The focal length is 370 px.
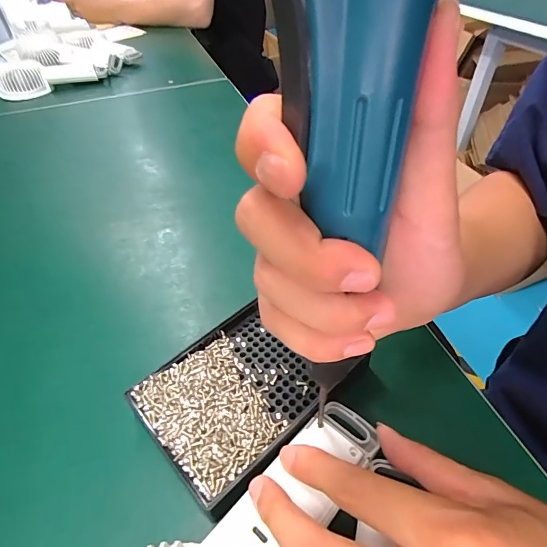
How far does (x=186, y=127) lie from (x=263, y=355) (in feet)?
1.382

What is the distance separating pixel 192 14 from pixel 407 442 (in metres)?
1.031

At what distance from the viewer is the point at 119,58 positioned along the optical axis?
27.52 inches

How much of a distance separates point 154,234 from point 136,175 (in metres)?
0.129

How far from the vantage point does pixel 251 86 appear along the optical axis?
1345 mm

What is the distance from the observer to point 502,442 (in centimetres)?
22.0

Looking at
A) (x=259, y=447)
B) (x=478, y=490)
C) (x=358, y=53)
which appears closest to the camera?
(x=358, y=53)

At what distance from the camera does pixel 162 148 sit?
1.612 feet

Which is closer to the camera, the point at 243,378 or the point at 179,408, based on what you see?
the point at 179,408

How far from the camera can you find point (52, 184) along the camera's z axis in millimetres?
452

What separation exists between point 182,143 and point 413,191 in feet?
1.452

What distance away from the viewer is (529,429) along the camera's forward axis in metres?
0.276

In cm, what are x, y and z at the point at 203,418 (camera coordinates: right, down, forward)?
(-4.1, 8.5, 21.6)

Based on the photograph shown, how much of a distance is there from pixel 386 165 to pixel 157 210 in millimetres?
331

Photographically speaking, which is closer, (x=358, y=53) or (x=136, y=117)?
(x=358, y=53)

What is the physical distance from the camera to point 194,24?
0.917 meters

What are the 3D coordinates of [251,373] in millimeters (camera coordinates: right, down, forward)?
(-15, 67, 245)

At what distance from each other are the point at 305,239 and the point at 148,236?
0.289m

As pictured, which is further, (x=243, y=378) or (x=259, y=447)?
(x=243, y=378)

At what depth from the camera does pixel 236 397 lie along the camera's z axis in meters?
0.229

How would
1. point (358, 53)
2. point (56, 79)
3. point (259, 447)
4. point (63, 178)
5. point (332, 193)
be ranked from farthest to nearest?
point (56, 79) → point (63, 178) → point (259, 447) → point (332, 193) → point (358, 53)

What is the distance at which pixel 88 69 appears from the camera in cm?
65.2

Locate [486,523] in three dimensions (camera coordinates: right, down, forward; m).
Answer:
(0.073, 0.086, 0.126)
